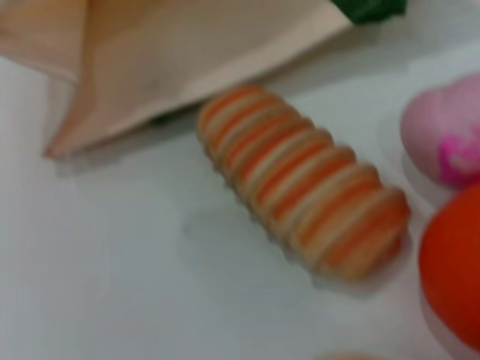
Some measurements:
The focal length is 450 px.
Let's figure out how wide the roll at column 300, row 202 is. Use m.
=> Around 0.061 m
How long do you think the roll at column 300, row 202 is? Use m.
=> Around 0.143 m
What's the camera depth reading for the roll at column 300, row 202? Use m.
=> Around 0.230 m
